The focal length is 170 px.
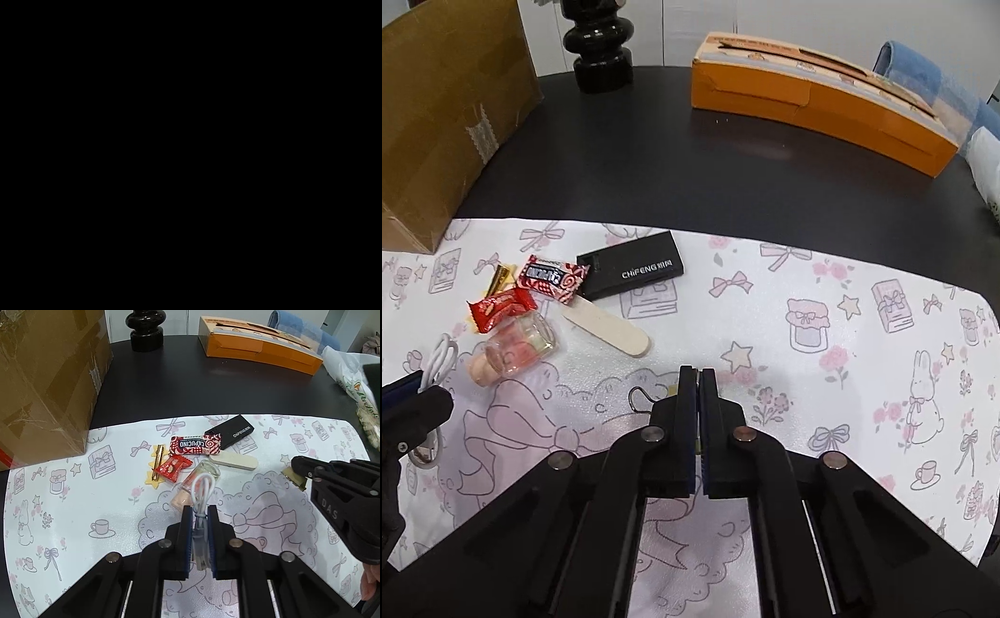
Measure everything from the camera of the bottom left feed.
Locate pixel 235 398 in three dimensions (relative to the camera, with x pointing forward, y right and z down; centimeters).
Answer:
(25.9, 7.4, -11.0)

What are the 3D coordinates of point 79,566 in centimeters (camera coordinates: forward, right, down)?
(13.9, -13.0, 11.8)

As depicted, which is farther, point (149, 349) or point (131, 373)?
point (149, 349)

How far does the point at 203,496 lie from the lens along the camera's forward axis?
0.123 meters

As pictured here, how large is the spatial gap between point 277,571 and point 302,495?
0.175 m

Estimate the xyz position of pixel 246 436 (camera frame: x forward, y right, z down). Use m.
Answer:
(0.226, 0.078, -0.038)

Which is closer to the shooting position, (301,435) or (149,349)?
(301,435)

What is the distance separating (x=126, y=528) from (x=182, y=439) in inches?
4.78

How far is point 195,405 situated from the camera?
0.803ft

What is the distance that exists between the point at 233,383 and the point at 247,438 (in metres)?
0.123

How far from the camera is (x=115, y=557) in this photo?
6.4 cm

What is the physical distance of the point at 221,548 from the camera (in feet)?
0.237

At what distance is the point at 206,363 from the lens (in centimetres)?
30.2

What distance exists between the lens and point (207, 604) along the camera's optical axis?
0.438 ft

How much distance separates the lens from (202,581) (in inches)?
5.75

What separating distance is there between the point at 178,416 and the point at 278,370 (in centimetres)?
29.1

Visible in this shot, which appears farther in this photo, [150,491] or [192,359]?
[192,359]

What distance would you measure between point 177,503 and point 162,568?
3.91 inches

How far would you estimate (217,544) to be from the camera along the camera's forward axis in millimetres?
75

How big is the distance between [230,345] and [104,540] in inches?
15.69

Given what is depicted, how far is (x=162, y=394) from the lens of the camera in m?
0.252

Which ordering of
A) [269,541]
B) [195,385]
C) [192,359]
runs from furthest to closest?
[192,359], [195,385], [269,541]

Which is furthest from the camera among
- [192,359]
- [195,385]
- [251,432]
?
[192,359]
